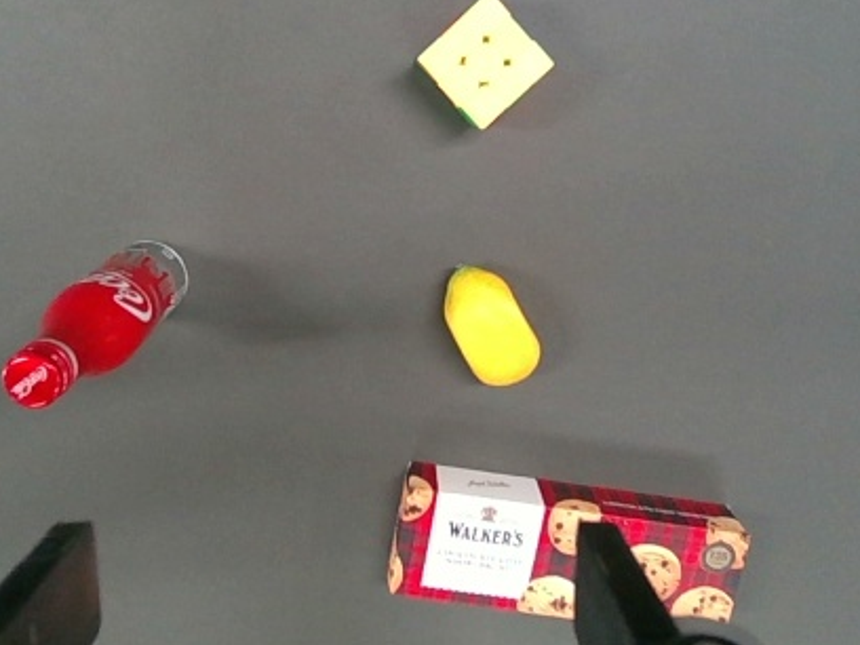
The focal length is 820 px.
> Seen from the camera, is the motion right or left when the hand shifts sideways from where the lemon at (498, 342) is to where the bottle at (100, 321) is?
left
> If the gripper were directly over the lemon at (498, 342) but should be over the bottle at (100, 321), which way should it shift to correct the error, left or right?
left
